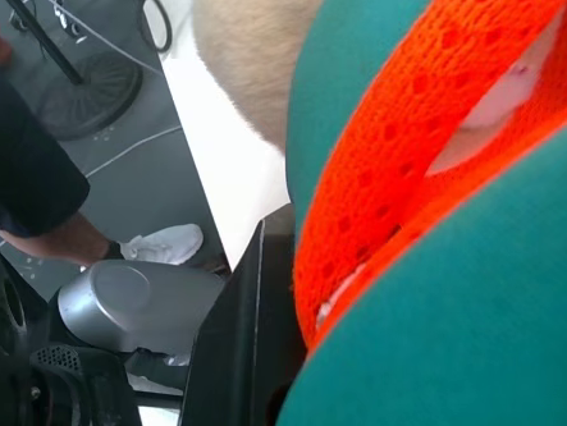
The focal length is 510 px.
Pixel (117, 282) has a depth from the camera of 43 cm.
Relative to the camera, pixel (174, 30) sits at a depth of 46 cm.
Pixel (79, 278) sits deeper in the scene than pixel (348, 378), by 38 cm.
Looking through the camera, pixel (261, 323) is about 6 cm away.
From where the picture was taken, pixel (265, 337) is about 6 cm away.
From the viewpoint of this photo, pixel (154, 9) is 49 cm away.
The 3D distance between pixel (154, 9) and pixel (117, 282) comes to 27 cm.
